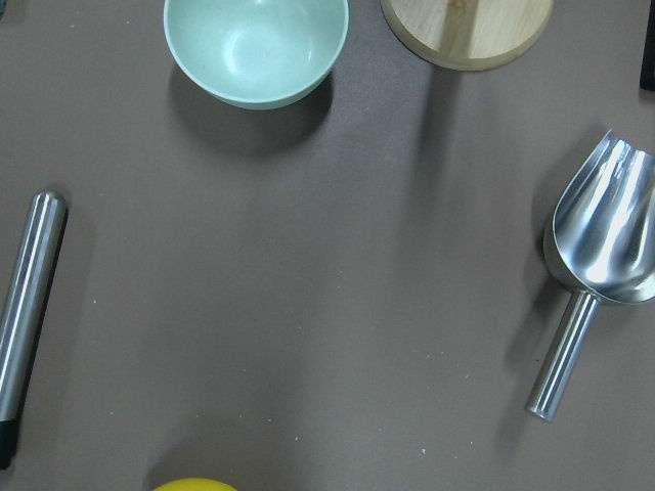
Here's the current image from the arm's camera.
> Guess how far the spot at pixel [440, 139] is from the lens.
15.4 inches.
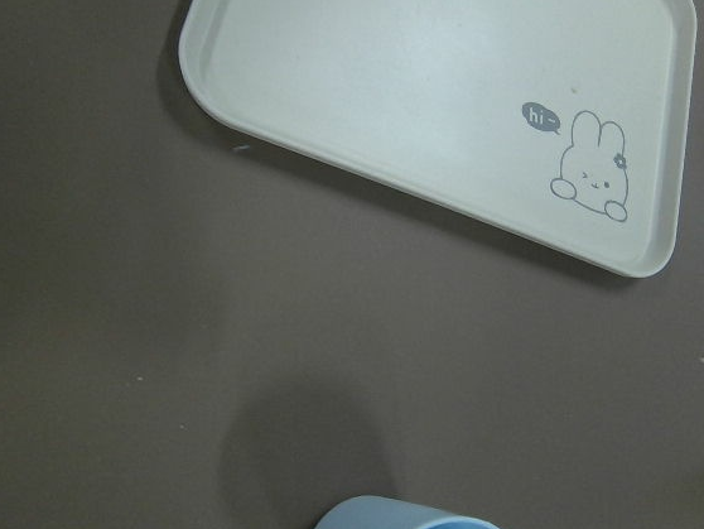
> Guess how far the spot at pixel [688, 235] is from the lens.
15.1 inches.
